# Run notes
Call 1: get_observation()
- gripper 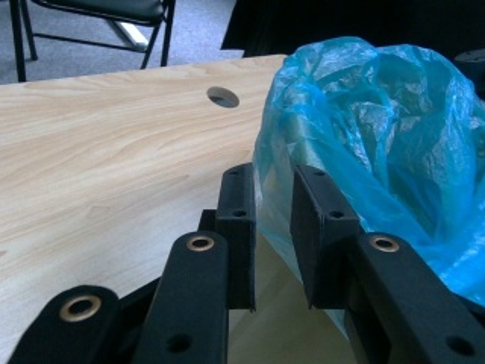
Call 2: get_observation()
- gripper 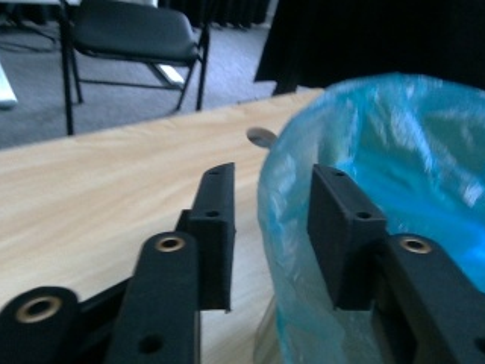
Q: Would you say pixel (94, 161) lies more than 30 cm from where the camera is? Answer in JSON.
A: {"answer": true}
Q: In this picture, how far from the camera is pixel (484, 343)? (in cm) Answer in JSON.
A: {"answer_cm": 4.7}
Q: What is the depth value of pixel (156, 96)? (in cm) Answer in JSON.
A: {"answer_cm": 158.2}
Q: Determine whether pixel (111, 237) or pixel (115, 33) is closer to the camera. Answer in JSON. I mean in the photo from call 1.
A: {"answer": "pixel (111, 237)"}
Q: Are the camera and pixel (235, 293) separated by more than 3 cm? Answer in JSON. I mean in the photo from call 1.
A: {"answer": true}
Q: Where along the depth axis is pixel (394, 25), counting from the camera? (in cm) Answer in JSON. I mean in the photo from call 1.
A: {"answer_cm": 122.6}
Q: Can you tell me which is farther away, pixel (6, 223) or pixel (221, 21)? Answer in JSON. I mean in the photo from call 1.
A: {"answer": "pixel (221, 21)"}
